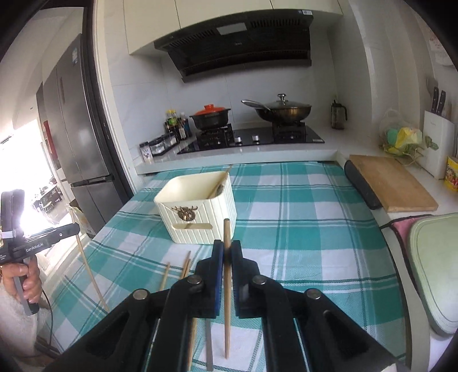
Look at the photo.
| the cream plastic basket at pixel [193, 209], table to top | 12.4 centimeters |
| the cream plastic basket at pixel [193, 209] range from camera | 34.7 centimeters |
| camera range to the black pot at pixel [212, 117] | 90.9 centimeters |
